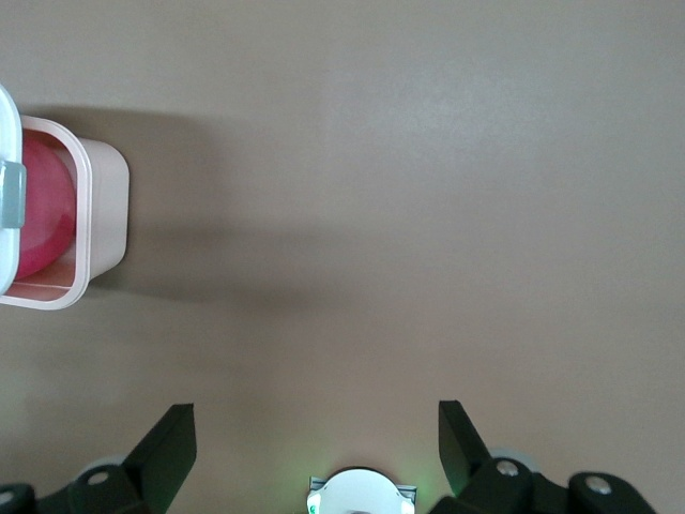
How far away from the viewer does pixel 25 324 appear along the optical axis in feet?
2.287

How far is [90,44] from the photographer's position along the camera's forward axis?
1.932ft

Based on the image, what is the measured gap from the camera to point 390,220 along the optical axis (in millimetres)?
618

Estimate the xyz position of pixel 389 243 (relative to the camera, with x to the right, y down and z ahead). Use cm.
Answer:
(6.6, -2.3, 62.6)

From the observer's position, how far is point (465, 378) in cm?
66.8

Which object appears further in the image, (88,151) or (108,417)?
(108,417)

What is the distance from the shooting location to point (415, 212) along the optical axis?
0.614 metres

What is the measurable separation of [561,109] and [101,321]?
2.566 feet

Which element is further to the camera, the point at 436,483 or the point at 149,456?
the point at 436,483

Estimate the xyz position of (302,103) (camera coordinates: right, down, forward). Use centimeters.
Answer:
(-6.1, -22.2, 58.9)

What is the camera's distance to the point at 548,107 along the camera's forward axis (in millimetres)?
569

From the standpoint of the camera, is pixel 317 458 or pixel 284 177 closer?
pixel 284 177

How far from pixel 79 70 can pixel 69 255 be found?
271mm

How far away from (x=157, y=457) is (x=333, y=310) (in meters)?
0.538

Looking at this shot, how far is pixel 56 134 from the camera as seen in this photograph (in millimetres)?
470

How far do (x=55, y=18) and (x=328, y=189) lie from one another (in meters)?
0.456

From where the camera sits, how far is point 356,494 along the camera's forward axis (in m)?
0.673

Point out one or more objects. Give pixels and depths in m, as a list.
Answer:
- hot-pink toy (48,218): 0.536 m
- pink tub (94,218): 0.515 m
